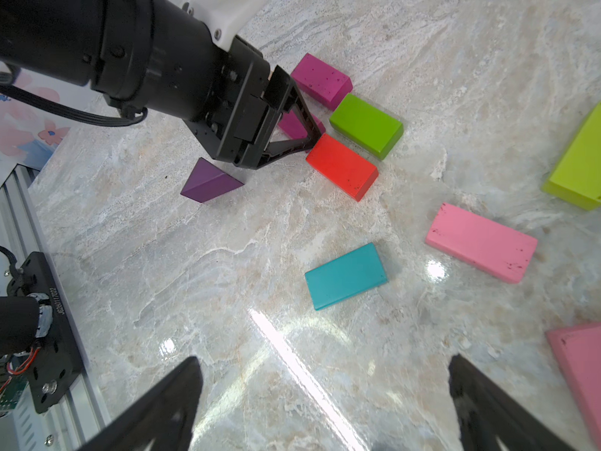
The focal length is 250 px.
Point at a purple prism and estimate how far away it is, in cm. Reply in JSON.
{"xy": [208, 183], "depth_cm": 24.9}
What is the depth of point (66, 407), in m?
0.28
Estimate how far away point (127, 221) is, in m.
0.32
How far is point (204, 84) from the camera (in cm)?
15.4
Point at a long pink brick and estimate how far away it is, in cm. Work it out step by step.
Location: (491, 246)
Endpoints: (471, 264), (491, 220)
Apparent size = sqrt((491 - 471)^2 + (264 - 220)^2) = 48 px
Physical size ≈ 3.1 cm
Distance from the camera = focal length * physical size / apparent size = 250 * 3.1 / 48 = 16.1 cm
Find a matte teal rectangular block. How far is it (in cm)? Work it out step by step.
Location: (353, 273)
Endpoints: (309, 290), (380, 261)
Apparent size = sqrt((380 - 309)^2 + (290 - 261)^2) = 77 px
Physical size ≈ 6.0 cm
Distance from the camera = focal length * physical size / apparent size = 250 * 6.0 / 77 = 19.5 cm
